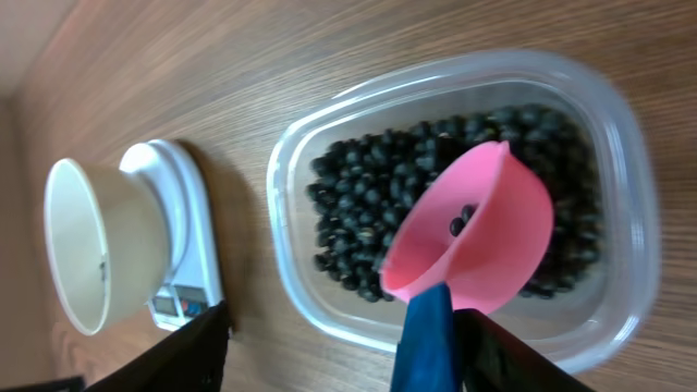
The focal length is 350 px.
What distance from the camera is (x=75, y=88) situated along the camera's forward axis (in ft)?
1.889

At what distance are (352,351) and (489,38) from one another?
0.231m

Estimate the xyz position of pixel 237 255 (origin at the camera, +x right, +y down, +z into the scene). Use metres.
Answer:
(-0.105, 0.059, 0.347)

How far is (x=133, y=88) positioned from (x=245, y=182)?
248 mm

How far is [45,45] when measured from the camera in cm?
64.5

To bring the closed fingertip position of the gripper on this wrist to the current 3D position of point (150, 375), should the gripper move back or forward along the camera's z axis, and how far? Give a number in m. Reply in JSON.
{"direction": "back", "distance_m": 0.036}

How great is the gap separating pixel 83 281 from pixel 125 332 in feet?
0.735

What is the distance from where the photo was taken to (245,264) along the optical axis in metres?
0.341

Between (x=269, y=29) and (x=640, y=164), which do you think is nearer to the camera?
(x=640, y=164)

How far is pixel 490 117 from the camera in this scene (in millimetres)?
165

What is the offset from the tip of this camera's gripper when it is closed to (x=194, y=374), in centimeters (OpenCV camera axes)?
(-3.2, 0.3, -2.1)

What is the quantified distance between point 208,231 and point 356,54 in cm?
22.6

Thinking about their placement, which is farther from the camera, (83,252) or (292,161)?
(83,252)

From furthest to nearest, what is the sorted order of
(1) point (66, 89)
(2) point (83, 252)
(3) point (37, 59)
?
1. (3) point (37, 59)
2. (1) point (66, 89)
3. (2) point (83, 252)

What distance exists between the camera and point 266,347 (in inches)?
13.22

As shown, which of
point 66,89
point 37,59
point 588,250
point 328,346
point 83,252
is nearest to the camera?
point 588,250

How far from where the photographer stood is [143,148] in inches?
14.35

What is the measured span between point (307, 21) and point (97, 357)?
2.414 feet

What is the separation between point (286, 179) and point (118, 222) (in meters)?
0.189

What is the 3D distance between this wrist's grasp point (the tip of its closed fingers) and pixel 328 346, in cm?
21.0

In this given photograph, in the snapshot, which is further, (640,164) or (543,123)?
(543,123)

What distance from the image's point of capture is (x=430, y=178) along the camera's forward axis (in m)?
0.183

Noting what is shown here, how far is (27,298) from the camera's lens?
33.85 inches

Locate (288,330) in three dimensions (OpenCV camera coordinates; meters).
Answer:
(-0.051, 0.121, 0.314)

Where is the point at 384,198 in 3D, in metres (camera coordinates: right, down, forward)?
(0.022, 0.002, 0.193)

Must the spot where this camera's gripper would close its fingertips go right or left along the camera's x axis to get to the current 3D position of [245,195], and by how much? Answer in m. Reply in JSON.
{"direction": "left", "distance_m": 0.092}

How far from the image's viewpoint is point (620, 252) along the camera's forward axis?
0.107m
